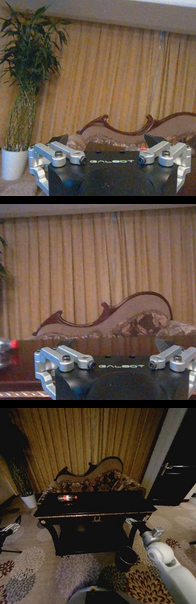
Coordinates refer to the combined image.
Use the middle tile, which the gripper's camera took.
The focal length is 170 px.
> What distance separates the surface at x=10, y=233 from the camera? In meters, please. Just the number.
2.634
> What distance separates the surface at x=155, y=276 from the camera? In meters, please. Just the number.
2.458
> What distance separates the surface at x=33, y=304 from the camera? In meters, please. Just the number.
2.631
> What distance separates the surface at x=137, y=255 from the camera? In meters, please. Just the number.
2.475
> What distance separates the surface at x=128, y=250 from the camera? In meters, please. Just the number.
2.486
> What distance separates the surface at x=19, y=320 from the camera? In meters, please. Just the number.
2.634
